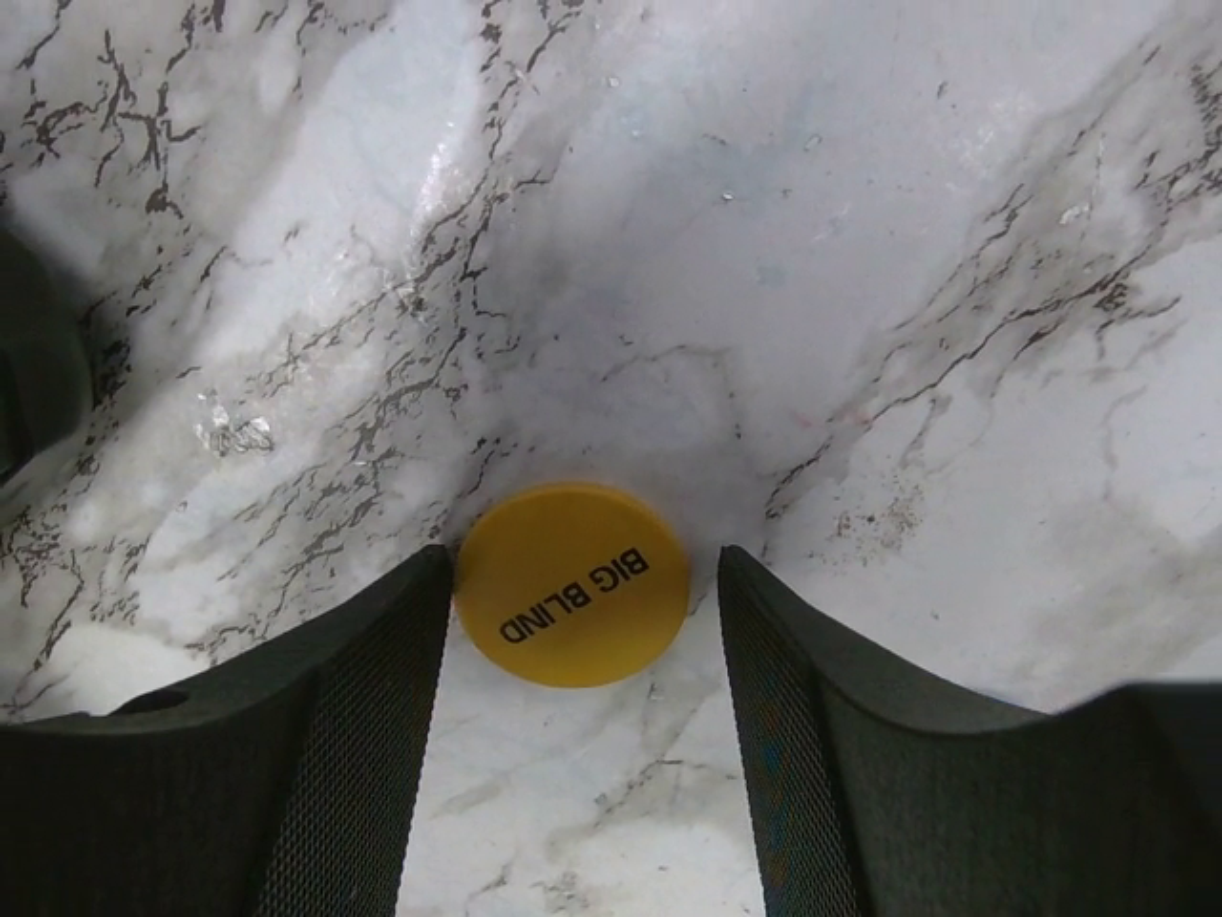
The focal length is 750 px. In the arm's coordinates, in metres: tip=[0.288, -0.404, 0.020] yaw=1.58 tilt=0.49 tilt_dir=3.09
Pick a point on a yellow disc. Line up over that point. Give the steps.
Yellow disc: at (569, 591)
Where the gripper would land: (583, 562)
Offset right in the picture ≈ -0.003 m
Offset up in the picture ≈ -0.007 m
Picture right, in the arm's axes = (cos(yaw), sin(yaw)) = (cos(1.58), sin(1.58)) = (-0.009, 1.000)
Picture up, in the arm's axes = (-sin(yaw), cos(yaw)) = (-1.000, -0.009)
Move = offset right * picture right + offset up * picture up = -0.003 * (-0.009, 1.000) + (-0.007) * (-1.000, -0.009) = (0.007, -0.003) m
Goal = tip + move = (0.288, -0.404) + (0.007, -0.003) = (0.295, -0.407) m
Distance to move = sqrt(0.007^2 + (-0.003)^2) = 0.008 m
Lined up already (within 0.02 m)? 0.008 < 0.02, so yes
